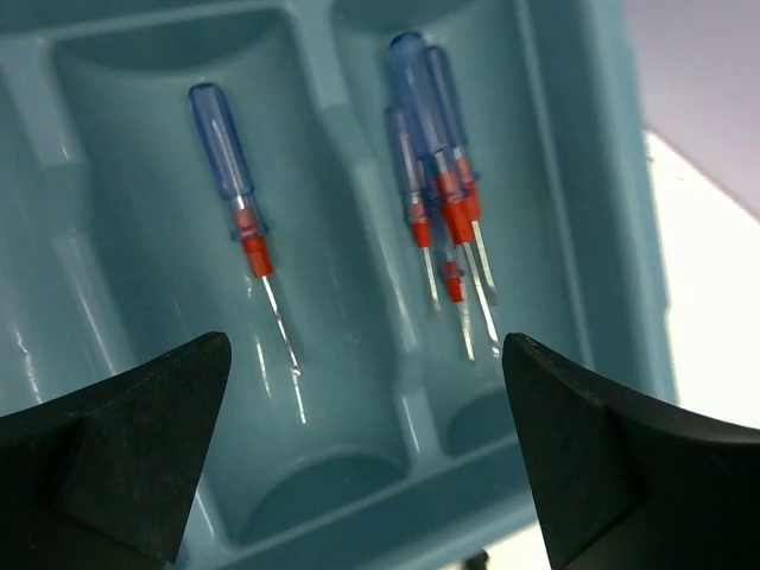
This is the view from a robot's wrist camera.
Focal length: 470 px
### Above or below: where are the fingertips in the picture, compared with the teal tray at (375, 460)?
above

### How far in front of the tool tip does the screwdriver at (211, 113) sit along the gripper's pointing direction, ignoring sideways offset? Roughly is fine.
138 millimeters

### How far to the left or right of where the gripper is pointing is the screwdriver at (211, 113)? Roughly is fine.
82 millimeters to the left

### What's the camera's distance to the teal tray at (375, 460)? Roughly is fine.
270 millimeters

